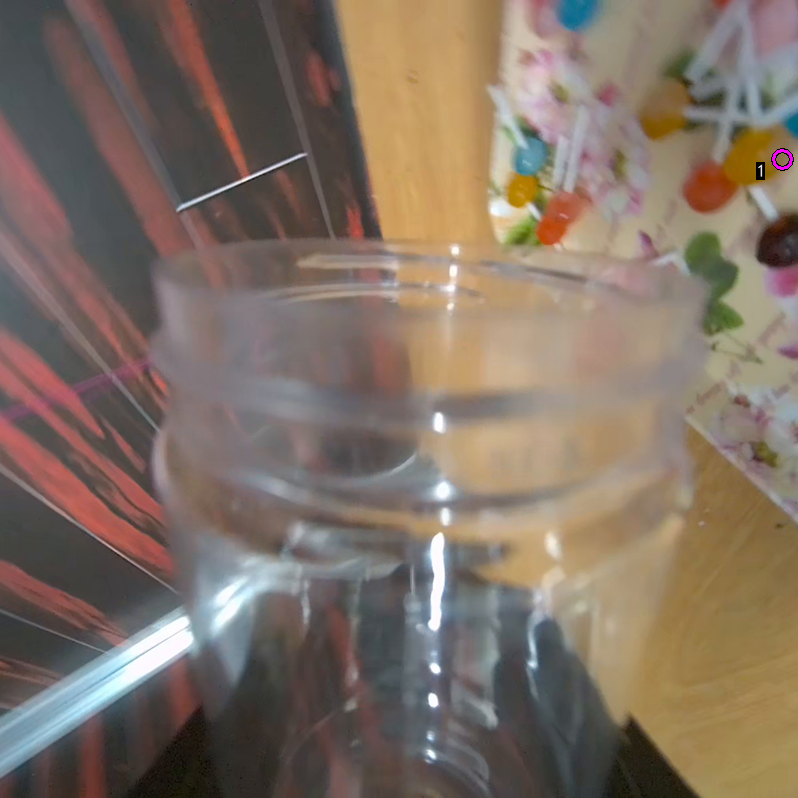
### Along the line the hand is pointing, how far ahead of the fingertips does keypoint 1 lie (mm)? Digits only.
72

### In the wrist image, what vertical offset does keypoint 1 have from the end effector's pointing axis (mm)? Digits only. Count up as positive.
89

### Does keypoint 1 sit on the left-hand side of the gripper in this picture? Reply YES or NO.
NO

